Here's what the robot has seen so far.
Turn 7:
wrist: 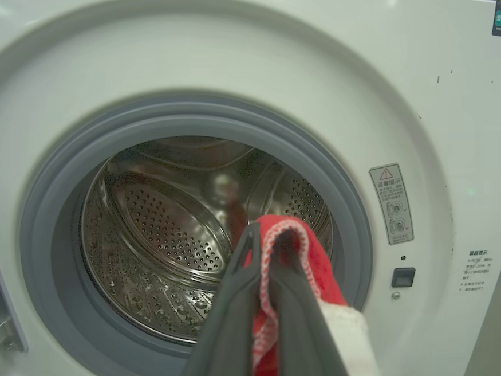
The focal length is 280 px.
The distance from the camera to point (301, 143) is 235 millimeters.
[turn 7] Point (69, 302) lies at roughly 288 millimeters from the camera.
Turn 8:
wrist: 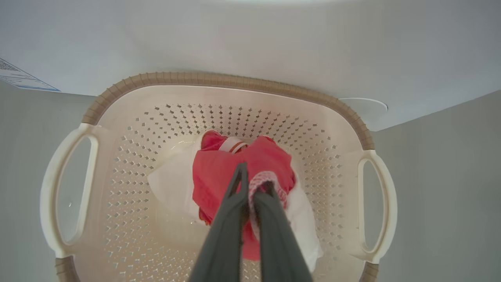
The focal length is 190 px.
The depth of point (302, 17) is 146 millimeters.
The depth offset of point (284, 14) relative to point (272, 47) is -38 millimeters.
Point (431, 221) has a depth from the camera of 423 millimeters.
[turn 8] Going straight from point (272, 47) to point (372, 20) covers 85 millimeters.
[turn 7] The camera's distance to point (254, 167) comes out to 601 millimeters.
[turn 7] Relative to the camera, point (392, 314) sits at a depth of 288 millimeters.
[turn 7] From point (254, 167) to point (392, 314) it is 389 millimeters.
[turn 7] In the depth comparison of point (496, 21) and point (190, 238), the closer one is point (496, 21).
